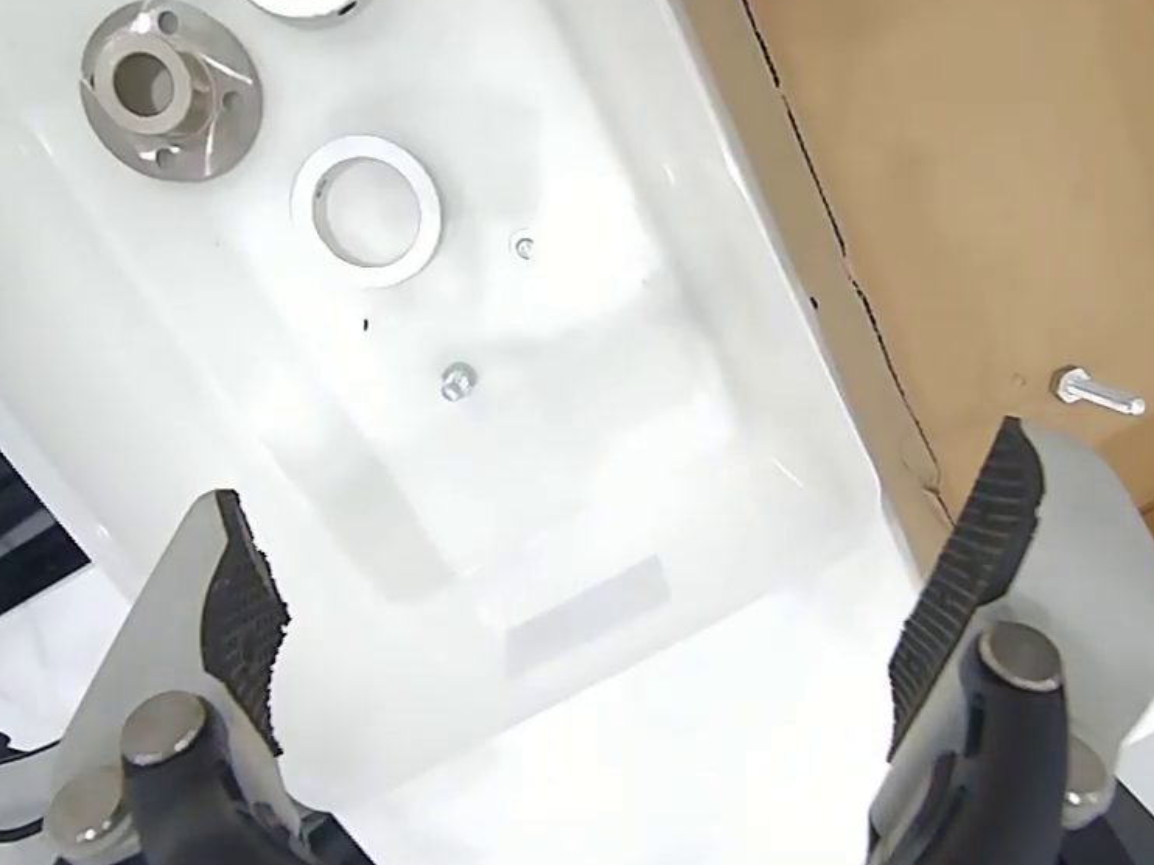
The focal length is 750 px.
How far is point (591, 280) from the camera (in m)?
0.279
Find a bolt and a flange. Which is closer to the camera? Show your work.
Bolt: pixel (1095, 394), depth ≈ 29.3 cm
Flange: pixel (212, 109), depth ≈ 23.9 cm
Depths: 23.9 < 29.3
Closer: flange
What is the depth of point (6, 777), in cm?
107.0
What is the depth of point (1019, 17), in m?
0.261
